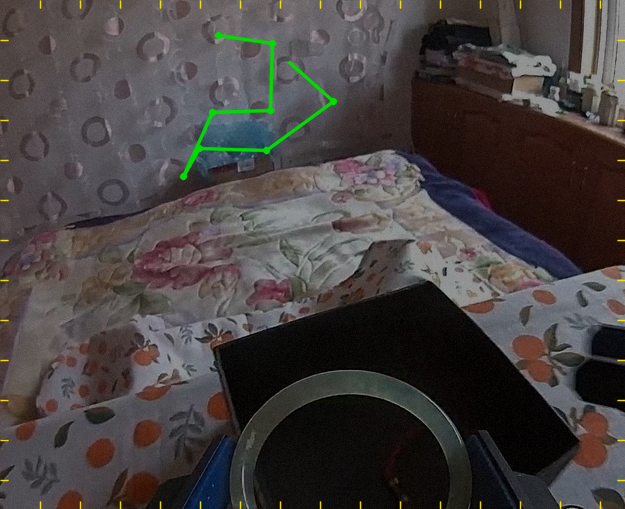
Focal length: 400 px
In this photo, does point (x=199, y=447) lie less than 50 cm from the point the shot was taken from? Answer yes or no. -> Yes
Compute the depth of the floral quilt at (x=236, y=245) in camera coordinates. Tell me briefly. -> 99.3 cm from the camera.
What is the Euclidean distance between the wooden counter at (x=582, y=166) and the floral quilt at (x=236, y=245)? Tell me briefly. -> Somewhere around 117.6 cm.
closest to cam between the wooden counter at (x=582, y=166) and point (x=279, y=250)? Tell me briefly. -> Should be point (x=279, y=250).
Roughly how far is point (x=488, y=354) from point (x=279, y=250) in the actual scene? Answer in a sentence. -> I get 78.3 cm.
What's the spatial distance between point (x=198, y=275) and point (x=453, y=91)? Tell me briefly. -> Around 151.1 cm, point to point.
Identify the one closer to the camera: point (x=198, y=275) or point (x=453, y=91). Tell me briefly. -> Looks like point (x=198, y=275).
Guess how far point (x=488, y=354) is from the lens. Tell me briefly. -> 17.8 cm or so.
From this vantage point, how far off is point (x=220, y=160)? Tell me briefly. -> Roughly 180.4 cm.
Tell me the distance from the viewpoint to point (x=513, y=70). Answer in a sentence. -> The camera is 136.1 cm from point (x=513, y=70).
